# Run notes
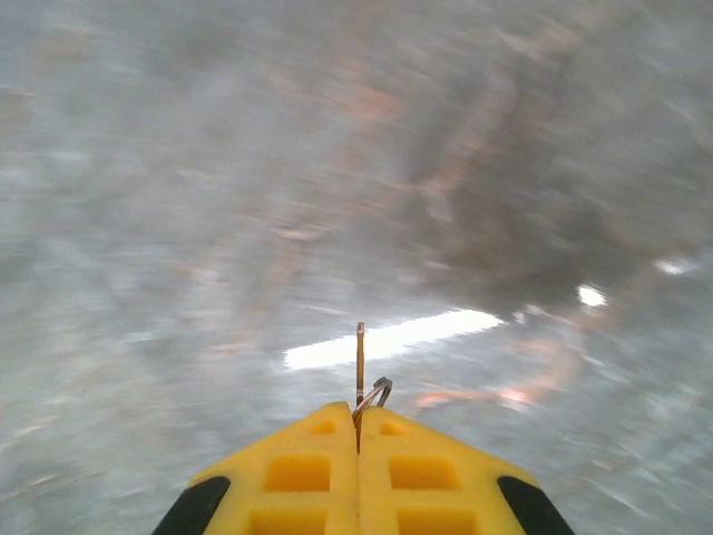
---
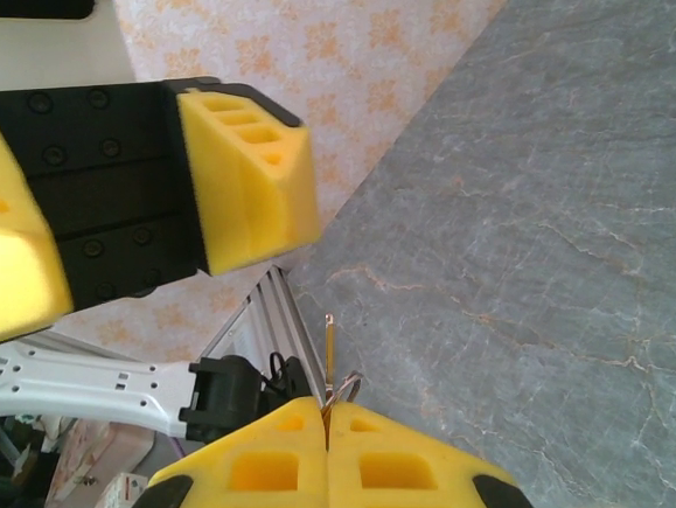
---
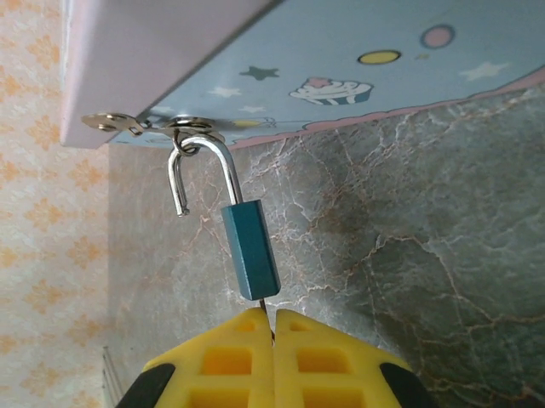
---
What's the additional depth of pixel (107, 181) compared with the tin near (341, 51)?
Estimated 22.7 inches.
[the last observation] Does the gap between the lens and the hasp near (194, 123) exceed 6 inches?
no
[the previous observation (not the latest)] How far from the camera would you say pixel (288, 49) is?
I'd say 24.4 inches.
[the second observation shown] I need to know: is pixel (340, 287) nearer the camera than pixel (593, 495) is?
no
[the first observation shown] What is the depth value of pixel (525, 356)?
Looks like 4.9 inches.
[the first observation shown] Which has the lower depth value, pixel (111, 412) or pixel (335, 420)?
Pixel (335, 420), by the look of it.
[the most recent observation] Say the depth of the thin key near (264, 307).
Estimated at 3.6 inches.
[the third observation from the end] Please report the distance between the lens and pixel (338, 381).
About 5.7 inches from the camera.
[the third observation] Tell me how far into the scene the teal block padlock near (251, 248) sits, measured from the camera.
Roughly 3.3 inches from the viewpoint.
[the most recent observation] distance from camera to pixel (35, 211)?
I'd say 22.4 inches.
